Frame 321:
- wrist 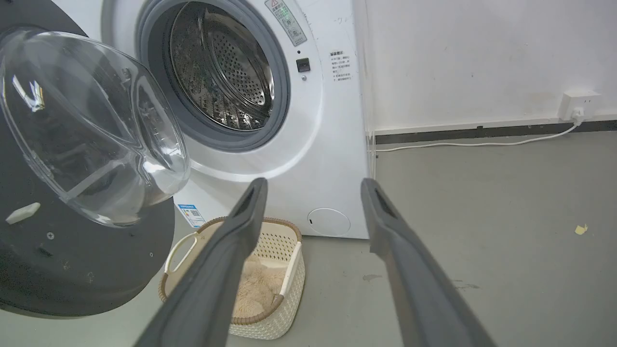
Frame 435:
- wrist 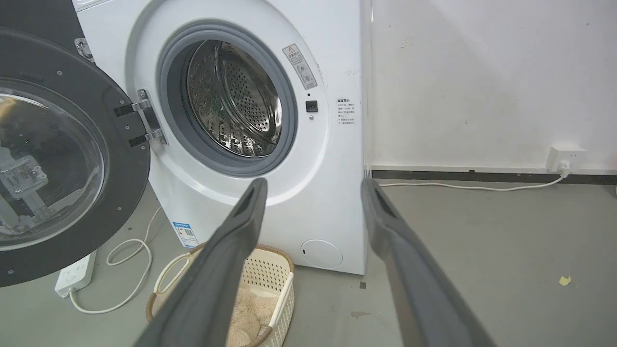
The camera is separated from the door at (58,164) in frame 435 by 43.5 cm.
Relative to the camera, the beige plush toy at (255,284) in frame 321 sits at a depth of 52.1 cm.
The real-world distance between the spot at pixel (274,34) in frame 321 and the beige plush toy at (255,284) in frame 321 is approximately 50.2 cm.
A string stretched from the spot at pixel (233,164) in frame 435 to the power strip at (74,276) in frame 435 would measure 71.3 cm.
